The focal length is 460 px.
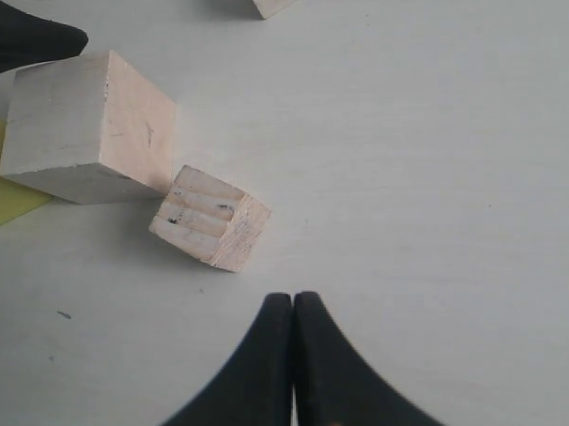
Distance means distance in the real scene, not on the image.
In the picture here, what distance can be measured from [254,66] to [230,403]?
32.5 centimetres

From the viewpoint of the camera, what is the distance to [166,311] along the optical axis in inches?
13.30

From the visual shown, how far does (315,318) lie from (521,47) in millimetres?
281

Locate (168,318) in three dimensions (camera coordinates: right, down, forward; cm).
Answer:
(-8.3, 7.6, 33.6)

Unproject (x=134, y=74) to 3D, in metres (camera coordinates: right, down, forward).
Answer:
(-0.103, -0.095, 0.317)

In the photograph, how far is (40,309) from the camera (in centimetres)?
37.4

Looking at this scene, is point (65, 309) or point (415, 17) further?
point (65, 309)

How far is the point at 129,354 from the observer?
339mm

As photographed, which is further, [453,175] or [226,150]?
[226,150]

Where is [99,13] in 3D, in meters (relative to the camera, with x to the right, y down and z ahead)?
(-0.171, -0.185, 0.429)

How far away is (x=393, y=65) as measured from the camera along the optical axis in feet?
1.067

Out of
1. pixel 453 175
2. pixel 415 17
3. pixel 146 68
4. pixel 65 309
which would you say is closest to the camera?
pixel 453 175

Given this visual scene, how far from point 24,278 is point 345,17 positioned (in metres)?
0.330

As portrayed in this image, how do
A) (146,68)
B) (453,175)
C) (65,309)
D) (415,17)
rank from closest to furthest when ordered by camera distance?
(453,175) → (415,17) → (65,309) → (146,68)

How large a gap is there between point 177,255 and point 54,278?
111 millimetres

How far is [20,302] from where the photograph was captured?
0.382 metres

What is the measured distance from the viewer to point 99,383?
0.342 m

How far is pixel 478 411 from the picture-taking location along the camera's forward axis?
261 mm

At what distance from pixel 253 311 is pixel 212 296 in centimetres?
3.3

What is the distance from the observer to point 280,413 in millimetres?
69

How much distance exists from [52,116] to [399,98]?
0.232m

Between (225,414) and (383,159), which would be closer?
(225,414)

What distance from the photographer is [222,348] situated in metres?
0.317
